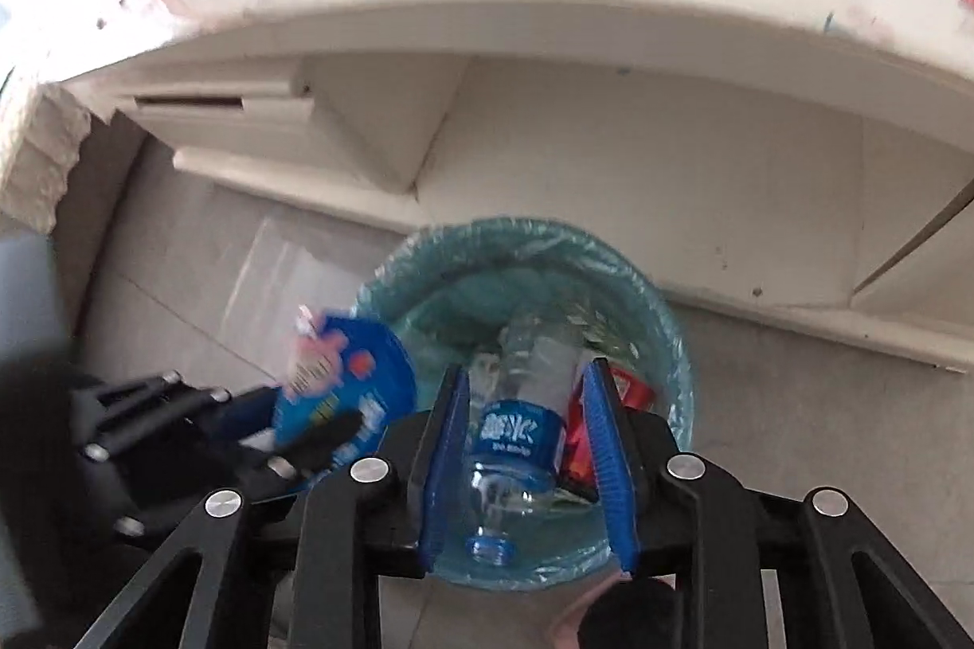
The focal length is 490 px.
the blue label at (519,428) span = 6 centimeters
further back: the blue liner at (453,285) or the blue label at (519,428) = the blue liner
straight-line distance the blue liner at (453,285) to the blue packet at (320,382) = 21 centimeters
